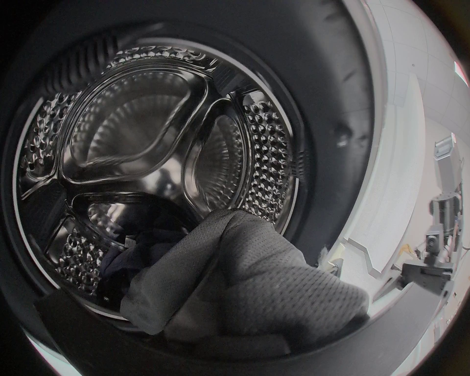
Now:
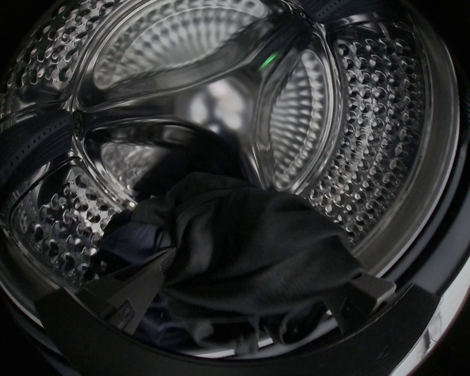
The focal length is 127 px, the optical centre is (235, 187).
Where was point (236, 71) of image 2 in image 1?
[169, 156]
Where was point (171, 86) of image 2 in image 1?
[133, 169]
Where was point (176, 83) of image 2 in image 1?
[136, 168]
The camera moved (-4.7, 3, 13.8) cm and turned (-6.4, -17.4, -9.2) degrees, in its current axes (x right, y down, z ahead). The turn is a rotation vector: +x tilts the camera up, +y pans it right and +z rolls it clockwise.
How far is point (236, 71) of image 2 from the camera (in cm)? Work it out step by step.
Same point in image 1: (169, 156)
Lens distortion: too large to triangulate
Estimated depth ~ 11.3 cm
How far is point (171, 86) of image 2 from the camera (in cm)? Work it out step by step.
Same point in image 1: (133, 169)
Lens distortion: too large to triangulate
Estimated depth ~ 11.2 cm
